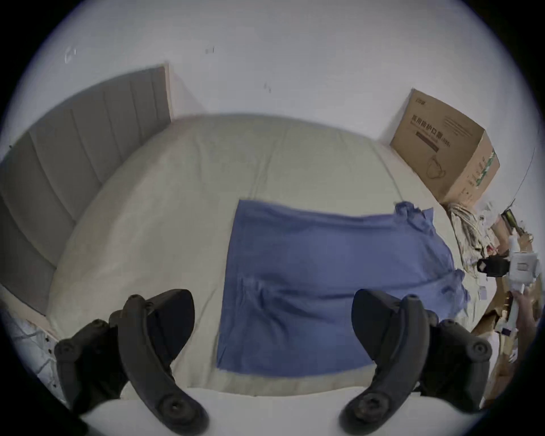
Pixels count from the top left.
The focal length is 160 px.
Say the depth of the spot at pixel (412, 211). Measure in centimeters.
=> 40.9 centimeters
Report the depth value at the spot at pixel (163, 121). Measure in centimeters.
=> 70.3 centimeters
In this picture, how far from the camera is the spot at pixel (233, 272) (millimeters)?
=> 259 millimeters
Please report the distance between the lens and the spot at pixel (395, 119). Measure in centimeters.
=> 75.9 centimeters
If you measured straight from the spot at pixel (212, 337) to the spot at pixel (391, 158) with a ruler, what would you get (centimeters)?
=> 111.7 centimeters
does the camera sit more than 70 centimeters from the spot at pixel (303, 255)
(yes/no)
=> no
